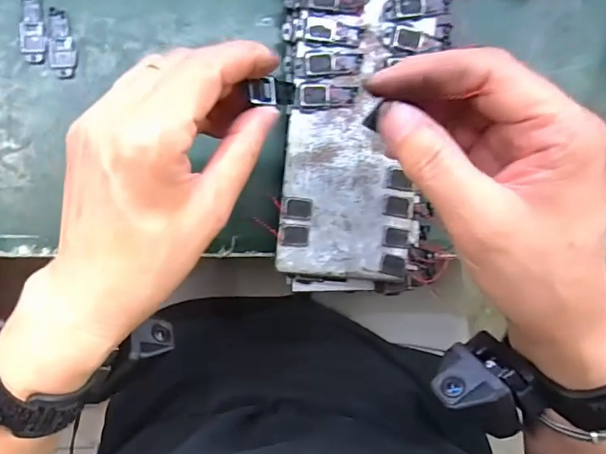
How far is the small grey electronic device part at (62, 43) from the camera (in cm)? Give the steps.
Edges: (63, 10), (62, 79)
Actual size ≈ 4.2 cm
Size in the image = √((63 - 62)² + (79 - 10)²) = 69 px
Focal length ≈ 480 px
Depth = focal length × actual size / size in the image = 480 × 4.2 / 69 = 29.2 cm
